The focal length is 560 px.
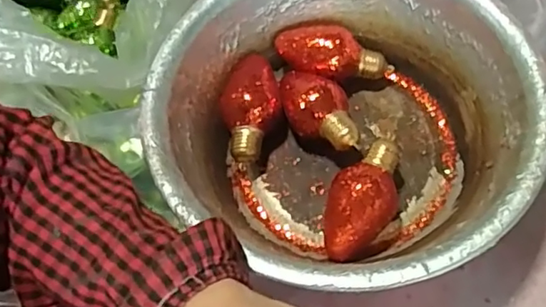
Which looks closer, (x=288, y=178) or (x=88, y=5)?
(x=288, y=178)

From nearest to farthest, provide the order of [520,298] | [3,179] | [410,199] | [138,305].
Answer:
1. [138,305]
2. [3,179]
3. [520,298]
4. [410,199]

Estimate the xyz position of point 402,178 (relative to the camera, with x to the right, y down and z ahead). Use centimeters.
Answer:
(10.7, 2.0, 46.5)

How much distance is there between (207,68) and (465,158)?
228 mm

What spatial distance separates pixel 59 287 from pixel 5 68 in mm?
308

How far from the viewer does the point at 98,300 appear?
0.956 feet

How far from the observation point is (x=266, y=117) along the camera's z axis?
1.538 ft

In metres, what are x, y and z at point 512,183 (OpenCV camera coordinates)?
(0.155, 0.019, 0.361)

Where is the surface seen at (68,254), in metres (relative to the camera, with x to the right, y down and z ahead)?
(-0.107, 0.053, 0.303)

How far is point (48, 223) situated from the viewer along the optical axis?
310mm

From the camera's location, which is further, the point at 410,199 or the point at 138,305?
the point at 410,199

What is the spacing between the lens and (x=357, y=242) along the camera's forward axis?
1.352ft

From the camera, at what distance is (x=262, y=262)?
1.128 ft

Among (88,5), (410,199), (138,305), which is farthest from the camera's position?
(88,5)

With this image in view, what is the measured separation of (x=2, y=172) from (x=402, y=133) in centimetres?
31.2

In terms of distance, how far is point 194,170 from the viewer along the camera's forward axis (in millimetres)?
437

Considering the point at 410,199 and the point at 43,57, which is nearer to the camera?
the point at 410,199

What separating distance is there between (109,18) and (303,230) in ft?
1.403

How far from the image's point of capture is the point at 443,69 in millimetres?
485

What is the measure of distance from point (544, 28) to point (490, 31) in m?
0.139

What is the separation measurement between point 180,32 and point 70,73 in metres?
0.150

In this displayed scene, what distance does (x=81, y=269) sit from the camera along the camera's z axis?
0.301m

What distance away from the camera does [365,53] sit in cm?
49.1
